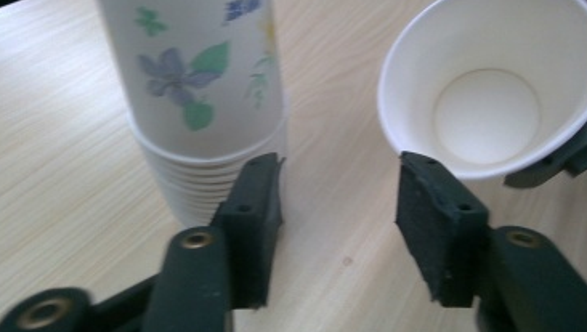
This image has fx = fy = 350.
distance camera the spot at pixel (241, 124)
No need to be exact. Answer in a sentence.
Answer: The depth is 137 millimetres.
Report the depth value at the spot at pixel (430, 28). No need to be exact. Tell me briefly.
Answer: Roughly 135 millimetres from the viewpoint.
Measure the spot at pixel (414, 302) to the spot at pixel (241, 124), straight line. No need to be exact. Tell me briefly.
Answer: Around 157 millimetres, point to point.
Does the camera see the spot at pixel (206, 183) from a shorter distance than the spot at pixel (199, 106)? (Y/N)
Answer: N.
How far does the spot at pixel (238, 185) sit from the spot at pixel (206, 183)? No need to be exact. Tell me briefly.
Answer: roughly 73 millimetres
